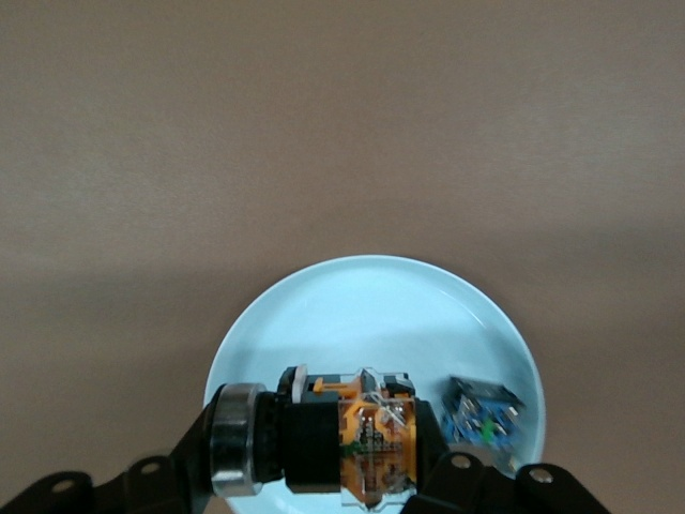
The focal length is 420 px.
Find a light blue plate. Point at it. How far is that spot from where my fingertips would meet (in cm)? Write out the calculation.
Where the fingertips would meet: at (319, 418), depth ≈ 16.4 cm
Light blue plate: at (383, 313), depth ≈ 22.6 cm
Forward = object depth − fingertip depth = 22.6 − 16.4 = 6.2 cm
Right of the fingertips ≈ 3.1 cm
Down from the fingertips ≈ -3.4 cm
Distance = √(forward² + right² + down²) = √(6.2² + 3.1² + (-3.4)²) = 7.7 cm
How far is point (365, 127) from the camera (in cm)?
22.1
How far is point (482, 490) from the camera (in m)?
0.102
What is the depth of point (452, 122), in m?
0.219
